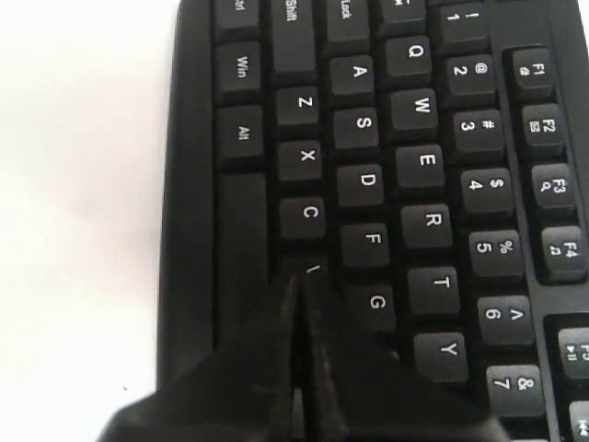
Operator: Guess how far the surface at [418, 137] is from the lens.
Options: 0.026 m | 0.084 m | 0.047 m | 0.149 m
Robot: 0.149 m
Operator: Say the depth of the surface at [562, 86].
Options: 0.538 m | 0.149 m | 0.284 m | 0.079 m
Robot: 0.149 m
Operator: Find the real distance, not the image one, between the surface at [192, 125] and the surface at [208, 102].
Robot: 0.010 m.
